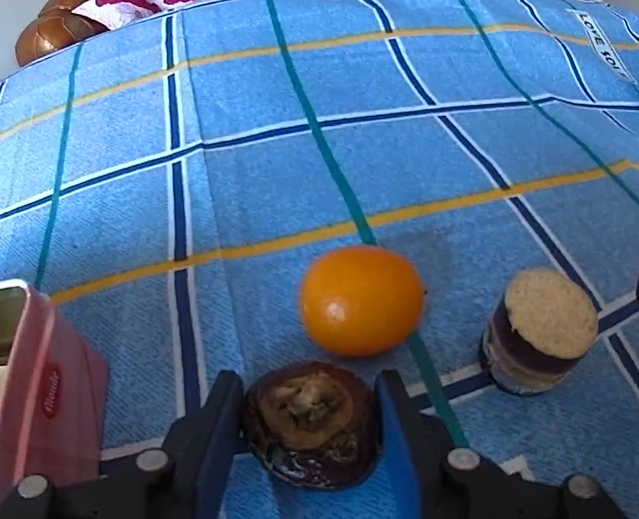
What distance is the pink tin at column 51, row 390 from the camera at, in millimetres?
96 millimetres.
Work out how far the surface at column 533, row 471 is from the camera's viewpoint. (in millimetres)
101 millimetres.
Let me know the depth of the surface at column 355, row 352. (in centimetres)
12 centimetres.
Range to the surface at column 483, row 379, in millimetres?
125 millimetres.
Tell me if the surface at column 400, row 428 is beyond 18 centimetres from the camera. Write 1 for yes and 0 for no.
0
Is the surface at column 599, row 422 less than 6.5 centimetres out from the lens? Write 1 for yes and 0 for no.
0
